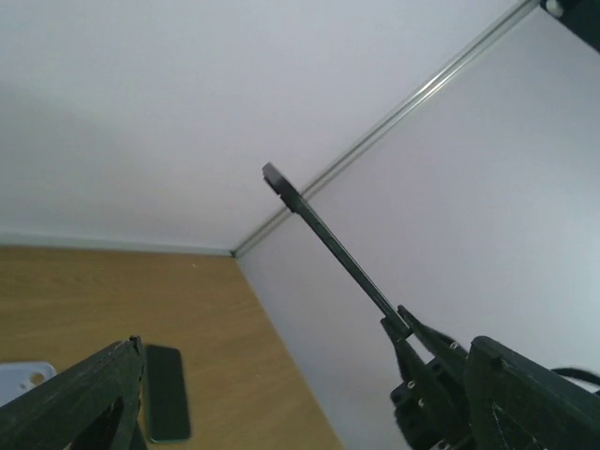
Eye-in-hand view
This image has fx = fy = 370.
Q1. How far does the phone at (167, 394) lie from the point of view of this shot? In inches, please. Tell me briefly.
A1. The phone at (167, 394) is at a depth of 21.7 in.

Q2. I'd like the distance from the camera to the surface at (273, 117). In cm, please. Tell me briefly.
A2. The surface at (273, 117) is at a depth of 66.3 cm.

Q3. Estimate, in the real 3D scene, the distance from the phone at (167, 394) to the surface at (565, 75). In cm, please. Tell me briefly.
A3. The phone at (167, 394) and the surface at (565, 75) are 97.4 cm apart.

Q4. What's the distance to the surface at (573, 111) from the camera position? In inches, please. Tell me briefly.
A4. From the viewpoint of this photo, the surface at (573, 111) is 29.6 in away.

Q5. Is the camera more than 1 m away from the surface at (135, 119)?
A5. No.

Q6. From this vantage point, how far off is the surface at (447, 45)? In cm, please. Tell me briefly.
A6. From where the picture was taken, the surface at (447, 45) is about 79.2 cm away.

